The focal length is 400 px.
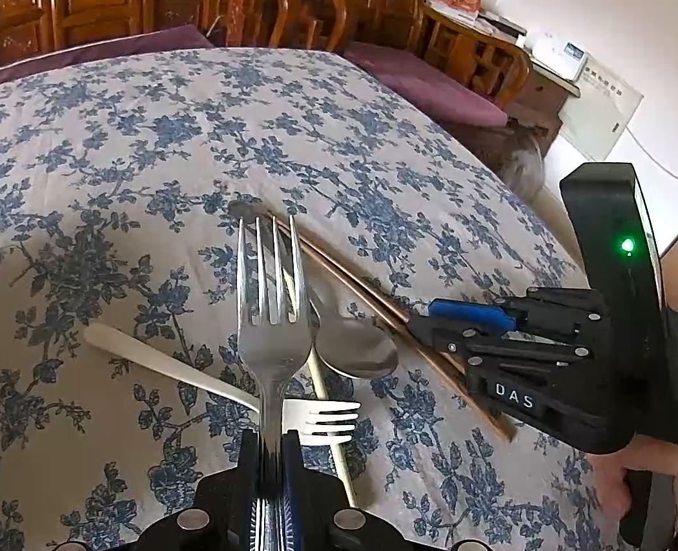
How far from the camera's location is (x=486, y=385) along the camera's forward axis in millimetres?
166

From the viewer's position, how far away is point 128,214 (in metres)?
0.248

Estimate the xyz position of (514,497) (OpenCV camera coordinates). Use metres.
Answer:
(0.108, 0.121, 0.189)

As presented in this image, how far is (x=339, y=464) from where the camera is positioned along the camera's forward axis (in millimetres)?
172

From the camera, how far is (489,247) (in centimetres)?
34.4

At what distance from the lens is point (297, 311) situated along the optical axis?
151 mm

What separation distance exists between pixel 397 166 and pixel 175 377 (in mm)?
298

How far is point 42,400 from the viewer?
14.8 centimetres

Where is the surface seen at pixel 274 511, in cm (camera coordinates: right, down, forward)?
(-1.7, 6.9, 10.0)

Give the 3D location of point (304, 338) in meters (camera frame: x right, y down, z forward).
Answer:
(-0.012, 0.023, 0.143)

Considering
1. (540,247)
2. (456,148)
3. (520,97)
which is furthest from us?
(520,97)

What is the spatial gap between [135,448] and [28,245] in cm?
16.5

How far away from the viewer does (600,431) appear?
12.1 cm

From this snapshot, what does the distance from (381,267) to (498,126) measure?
1.001m

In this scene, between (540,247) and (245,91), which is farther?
(245,91)

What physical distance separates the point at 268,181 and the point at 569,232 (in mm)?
1630

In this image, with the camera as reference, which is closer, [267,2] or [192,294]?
[192,294]

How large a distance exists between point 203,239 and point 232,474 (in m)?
0.188

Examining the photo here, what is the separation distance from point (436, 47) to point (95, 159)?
4.566 feet

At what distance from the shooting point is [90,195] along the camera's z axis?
252mm

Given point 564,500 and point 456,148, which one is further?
point 456,148

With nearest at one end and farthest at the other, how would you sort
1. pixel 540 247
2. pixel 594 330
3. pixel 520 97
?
pixel 594 330
pixel 540 247
pixel 520 97

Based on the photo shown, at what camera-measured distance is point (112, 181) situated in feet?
0.880
